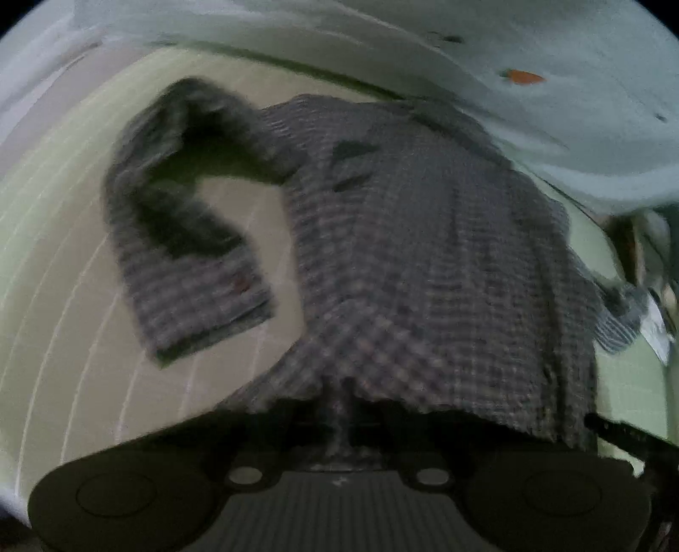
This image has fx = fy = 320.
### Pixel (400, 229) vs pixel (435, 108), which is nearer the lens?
Should be pixel (400, 229).

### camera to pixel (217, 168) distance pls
Around 0.259 m.

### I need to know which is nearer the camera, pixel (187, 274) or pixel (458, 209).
Pixel (187, 274) is nearer the lens.

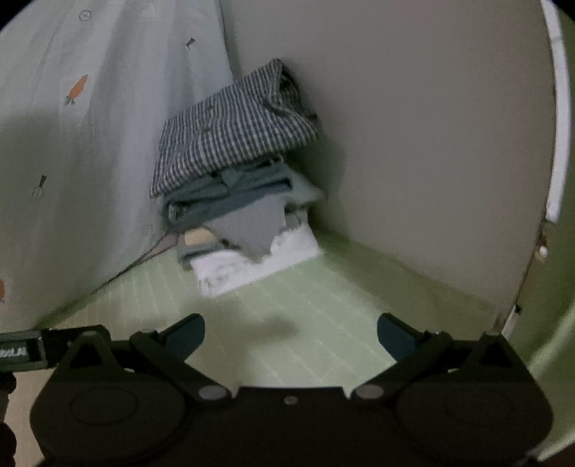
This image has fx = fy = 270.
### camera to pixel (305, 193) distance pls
Around 0.443 m.

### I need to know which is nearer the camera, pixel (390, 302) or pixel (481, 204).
Pixel (481, 204) is nearer the lens.

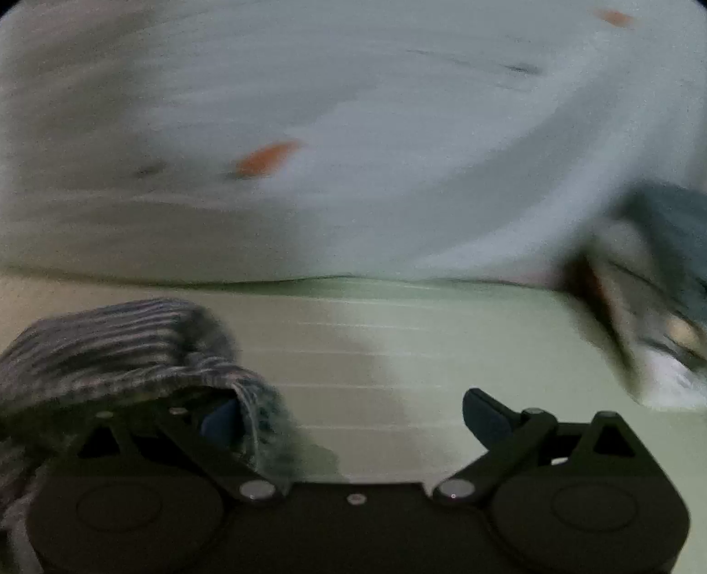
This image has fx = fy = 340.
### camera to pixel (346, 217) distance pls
Around 0.381 m.

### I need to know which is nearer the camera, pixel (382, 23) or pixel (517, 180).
Pixel (382, 23) is nearer the lens.

